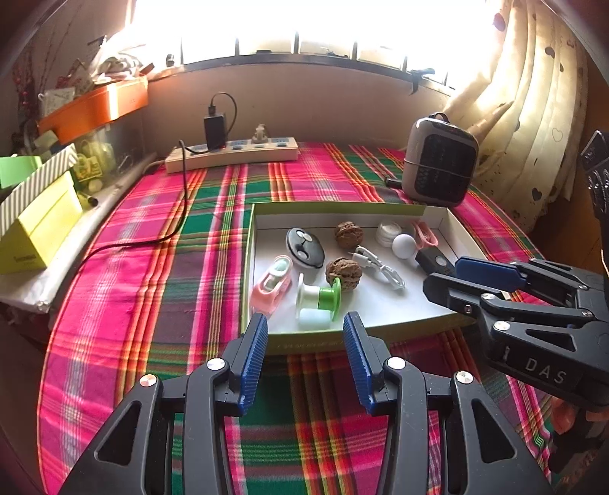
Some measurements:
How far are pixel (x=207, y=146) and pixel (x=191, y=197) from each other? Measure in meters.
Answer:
0.139 m
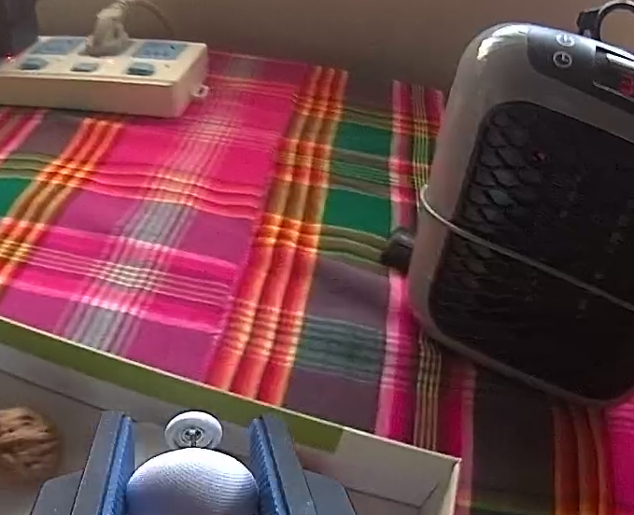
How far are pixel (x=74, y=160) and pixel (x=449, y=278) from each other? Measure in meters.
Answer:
0.224 m
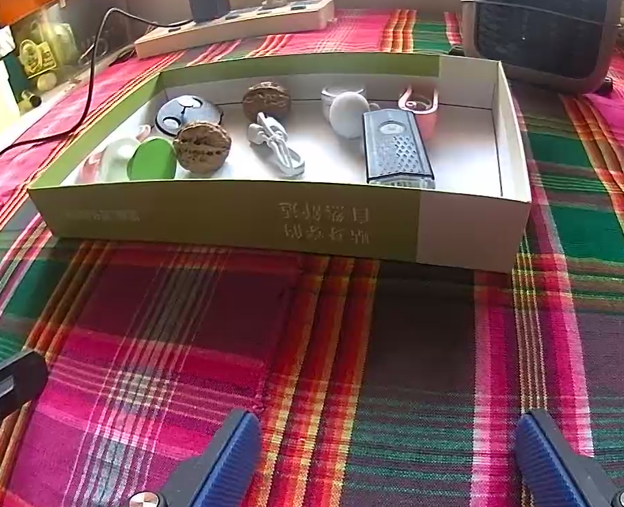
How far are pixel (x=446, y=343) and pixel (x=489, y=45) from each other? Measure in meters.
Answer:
0.244 m
